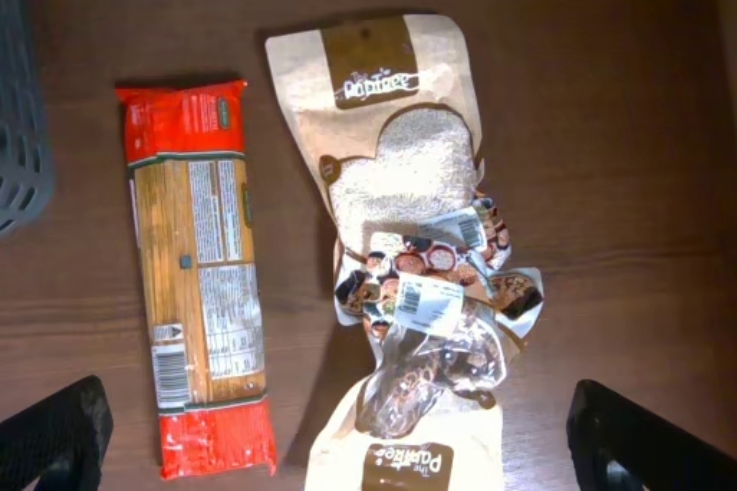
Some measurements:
Looking at the barcode label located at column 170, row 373, you'd find the gripper off to the right in this shot.
The gripper is, relative to the orange-topped packet in this image, on the right.
the on-screen vertical direction for getting the barcode label to the orange-topped packet is up
